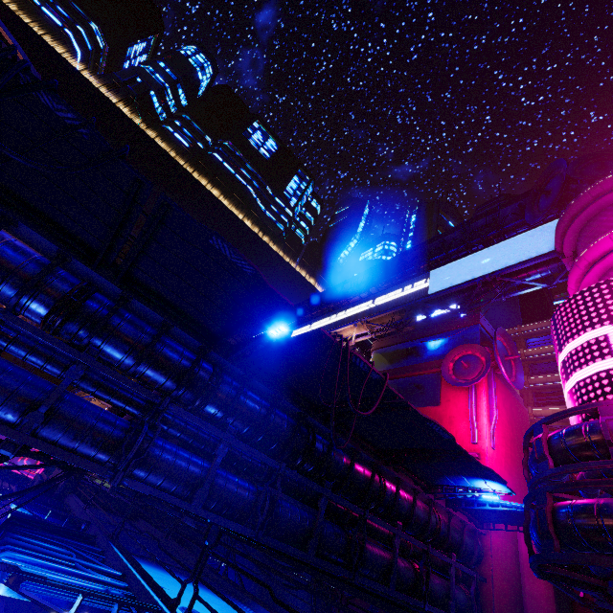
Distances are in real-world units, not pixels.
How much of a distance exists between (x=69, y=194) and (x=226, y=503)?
10223 mm

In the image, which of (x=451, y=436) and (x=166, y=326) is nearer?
(x=166, y=326)

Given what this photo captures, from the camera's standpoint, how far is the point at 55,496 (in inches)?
605

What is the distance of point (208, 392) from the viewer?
1077 cm

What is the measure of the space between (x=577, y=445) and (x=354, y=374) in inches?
333

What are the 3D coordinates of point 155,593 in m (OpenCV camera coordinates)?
(-2.74, 5.20, 5.56)

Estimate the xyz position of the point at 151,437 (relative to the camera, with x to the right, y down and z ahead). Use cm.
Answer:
(-474, 401, 939)

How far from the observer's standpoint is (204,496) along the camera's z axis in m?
9.49

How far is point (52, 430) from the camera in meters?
7.95

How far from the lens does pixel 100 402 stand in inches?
2376

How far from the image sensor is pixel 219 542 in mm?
5223

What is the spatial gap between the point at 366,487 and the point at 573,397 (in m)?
10.1

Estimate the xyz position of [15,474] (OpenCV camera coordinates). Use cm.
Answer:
(-2712, 1568, 2859)

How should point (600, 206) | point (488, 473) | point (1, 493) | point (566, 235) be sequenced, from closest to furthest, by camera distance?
point (1, 493)
point (488, 473)
point (600, 206)
point (566, 235)

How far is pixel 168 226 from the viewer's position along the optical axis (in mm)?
7555

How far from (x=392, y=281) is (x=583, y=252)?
78.9ft

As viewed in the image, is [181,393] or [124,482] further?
[181,393]

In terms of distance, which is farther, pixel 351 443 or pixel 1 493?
pixel 351 443

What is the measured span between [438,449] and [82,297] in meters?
14.0

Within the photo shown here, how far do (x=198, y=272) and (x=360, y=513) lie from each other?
39.8 ft

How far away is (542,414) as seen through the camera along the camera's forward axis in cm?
3897

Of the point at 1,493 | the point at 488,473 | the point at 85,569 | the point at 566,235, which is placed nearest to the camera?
the point at 85,569

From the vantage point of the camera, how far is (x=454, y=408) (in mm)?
25547
